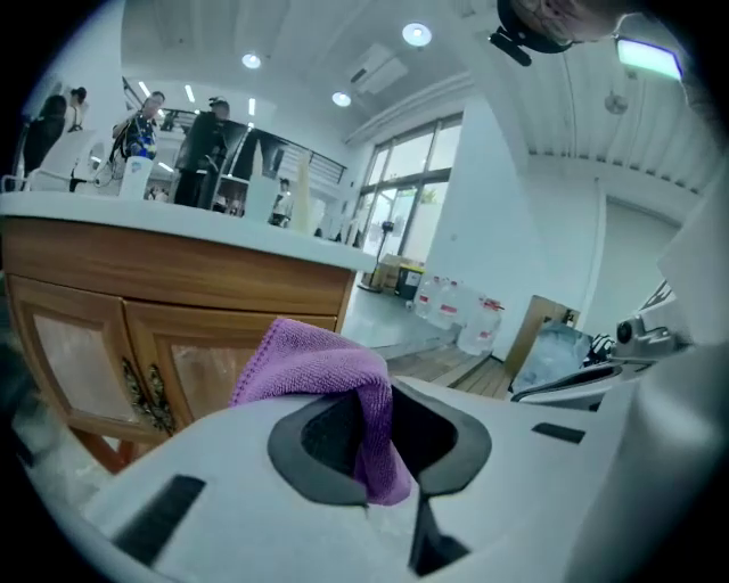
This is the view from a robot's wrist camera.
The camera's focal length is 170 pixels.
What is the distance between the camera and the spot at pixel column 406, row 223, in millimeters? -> Close to 3780 mm.
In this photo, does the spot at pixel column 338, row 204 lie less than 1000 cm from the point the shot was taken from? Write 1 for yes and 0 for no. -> 1
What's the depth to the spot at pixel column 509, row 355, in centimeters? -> I'd estimate 167.6 cm.
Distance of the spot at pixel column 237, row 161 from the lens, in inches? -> 35.3 in.
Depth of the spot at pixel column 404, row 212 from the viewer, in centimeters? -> I'd estimate 388.5 cm.
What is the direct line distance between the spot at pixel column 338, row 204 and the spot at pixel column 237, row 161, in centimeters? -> Just about 544.5 cm.
